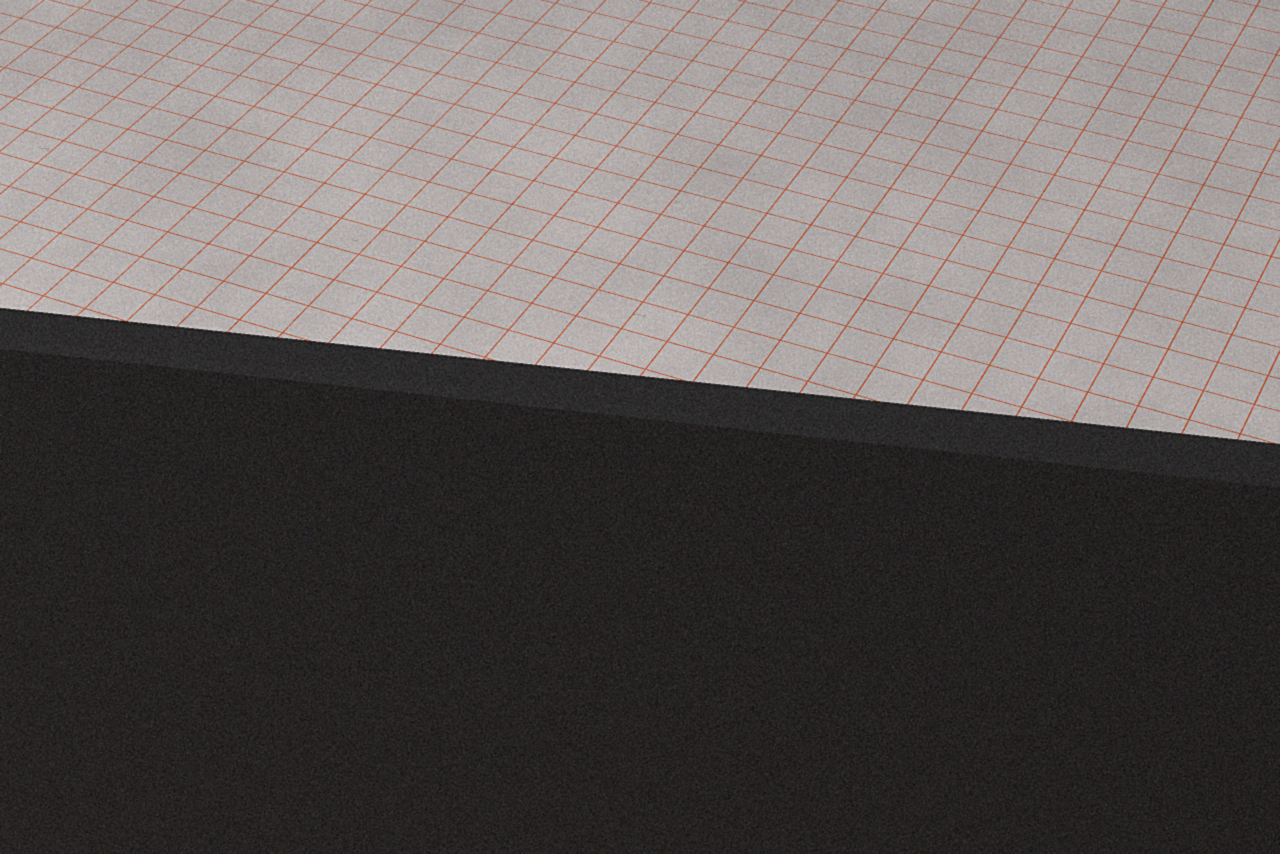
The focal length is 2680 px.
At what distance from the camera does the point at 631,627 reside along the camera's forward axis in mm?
386

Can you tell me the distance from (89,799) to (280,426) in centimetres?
10.3

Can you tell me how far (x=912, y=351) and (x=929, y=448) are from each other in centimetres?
38.7

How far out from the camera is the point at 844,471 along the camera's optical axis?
0.356 m

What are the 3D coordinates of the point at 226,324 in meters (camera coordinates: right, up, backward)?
(-0.115, 0.029, -0.744)

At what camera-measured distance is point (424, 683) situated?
40.4 cm

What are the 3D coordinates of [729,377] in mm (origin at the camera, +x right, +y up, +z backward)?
(24, 13, -726)

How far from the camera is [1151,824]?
0.398 m

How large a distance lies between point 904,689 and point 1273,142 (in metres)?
0.477

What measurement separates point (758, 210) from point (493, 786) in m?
0.393

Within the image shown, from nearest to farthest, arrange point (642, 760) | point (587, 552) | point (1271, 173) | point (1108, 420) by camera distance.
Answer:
point (587, 552), point (642, 760), point (1108, 420), point (1271, 173)

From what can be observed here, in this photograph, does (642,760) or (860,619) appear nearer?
(860,619)

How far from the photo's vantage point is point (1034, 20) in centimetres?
87.6

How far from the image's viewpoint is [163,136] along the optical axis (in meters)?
0.820

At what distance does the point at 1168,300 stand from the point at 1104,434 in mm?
414

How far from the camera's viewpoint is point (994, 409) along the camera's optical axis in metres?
0.715

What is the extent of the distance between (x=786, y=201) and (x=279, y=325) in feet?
0.514

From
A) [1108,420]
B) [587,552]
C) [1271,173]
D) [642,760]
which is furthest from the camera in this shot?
[1271,173]

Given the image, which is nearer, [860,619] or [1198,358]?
[860,619]

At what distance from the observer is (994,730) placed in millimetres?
389

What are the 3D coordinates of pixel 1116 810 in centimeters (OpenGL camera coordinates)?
(7.1, -5.7, -39.7)

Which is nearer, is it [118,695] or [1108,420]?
[118,695]

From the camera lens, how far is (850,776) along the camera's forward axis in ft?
1.318
